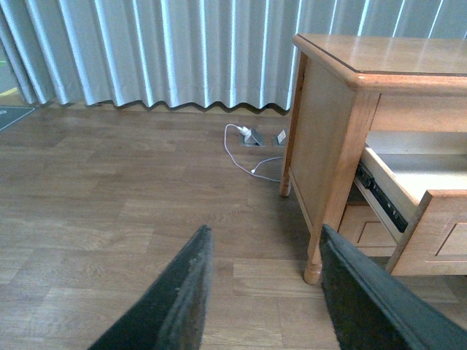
Query: Sideways, where's the drawer near [401, 191] compared to the fingertips? [meters] A rough figure will do.
Result: 0.22 right
Query: How far ahead of the fingertips is the drawer near [401, 191], measured along the gripper's pointing direction? [meters] A rough figure will do. Just the number.
Result: 0.25
